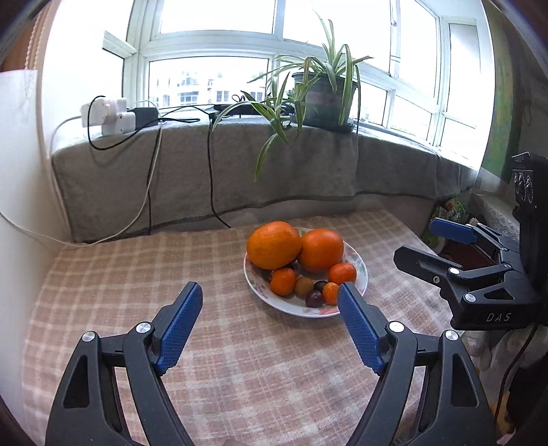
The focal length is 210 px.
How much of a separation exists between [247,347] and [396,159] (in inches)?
21.52

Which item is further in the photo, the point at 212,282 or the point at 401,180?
the point at 401,180

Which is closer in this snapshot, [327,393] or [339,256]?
[327,393]

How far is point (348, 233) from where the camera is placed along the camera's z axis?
0.423m

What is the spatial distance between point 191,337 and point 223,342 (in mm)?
40

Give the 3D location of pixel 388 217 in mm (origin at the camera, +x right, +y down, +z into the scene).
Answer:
(308, -27, 487)

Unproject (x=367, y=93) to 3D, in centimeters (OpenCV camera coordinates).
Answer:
(67.0, -92.5, 111.6)

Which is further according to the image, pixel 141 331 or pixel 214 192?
pixel 214 192

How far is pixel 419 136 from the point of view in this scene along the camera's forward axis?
1.409 meters

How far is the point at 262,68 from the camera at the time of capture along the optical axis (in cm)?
90.5

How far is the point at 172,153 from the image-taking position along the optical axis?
1.046 feet

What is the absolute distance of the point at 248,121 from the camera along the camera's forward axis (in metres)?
0.351

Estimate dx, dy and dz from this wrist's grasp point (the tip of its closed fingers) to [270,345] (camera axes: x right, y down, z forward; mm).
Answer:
(1, 101, 86)

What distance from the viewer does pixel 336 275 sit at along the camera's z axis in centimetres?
26.4

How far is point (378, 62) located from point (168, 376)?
178.6 cm

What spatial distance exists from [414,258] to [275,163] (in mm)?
321

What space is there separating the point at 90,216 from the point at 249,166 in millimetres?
347

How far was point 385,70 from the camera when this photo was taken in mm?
1027

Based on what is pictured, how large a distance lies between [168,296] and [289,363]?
7.16 inches

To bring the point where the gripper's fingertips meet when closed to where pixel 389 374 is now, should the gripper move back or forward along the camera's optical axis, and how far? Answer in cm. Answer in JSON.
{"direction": "back", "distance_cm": 8.4}

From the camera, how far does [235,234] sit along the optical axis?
15.48 inches

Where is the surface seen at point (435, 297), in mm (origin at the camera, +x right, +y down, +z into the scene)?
(286, 120, 263)

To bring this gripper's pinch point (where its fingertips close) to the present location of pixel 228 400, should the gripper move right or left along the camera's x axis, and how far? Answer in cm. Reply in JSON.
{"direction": "left", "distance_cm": 4.1}

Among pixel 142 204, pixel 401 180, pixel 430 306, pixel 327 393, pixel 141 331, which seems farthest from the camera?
pixel 401 180

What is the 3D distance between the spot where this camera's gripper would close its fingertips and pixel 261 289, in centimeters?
13.3

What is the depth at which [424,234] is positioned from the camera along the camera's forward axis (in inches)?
28.77

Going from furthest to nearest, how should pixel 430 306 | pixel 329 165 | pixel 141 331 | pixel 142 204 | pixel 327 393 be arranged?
pixel 329 165, pixel 142 204, pixel 430 306, pixel 327 393, pixel 141 331
